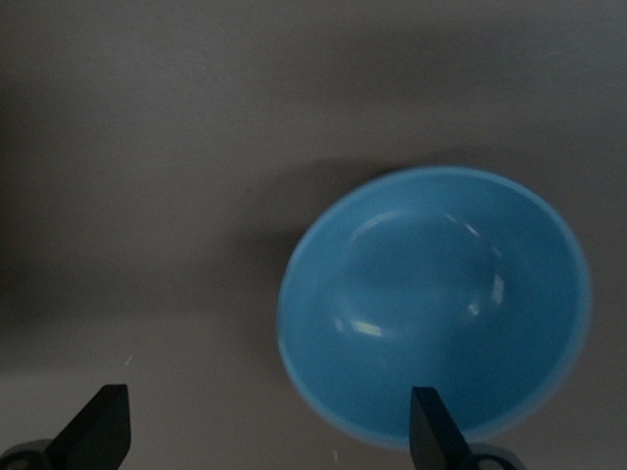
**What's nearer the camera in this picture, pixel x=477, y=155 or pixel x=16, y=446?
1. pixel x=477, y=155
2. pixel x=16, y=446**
1. pixel x=477, y=155

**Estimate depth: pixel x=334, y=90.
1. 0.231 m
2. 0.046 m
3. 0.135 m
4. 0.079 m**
1. 0.231 m

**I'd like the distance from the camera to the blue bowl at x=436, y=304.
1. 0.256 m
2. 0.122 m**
1. 0.256 m

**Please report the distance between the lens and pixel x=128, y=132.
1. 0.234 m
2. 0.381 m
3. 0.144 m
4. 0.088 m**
1. 0.234 m

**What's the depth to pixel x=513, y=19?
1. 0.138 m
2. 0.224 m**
2. 0.224 m

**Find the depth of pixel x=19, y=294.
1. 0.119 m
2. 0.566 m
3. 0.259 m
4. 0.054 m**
3. 0.259 m

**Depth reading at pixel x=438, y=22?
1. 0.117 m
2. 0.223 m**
2. 0.223 m

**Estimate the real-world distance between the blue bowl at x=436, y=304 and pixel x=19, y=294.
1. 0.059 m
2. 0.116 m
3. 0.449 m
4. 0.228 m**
4. 0.228 m

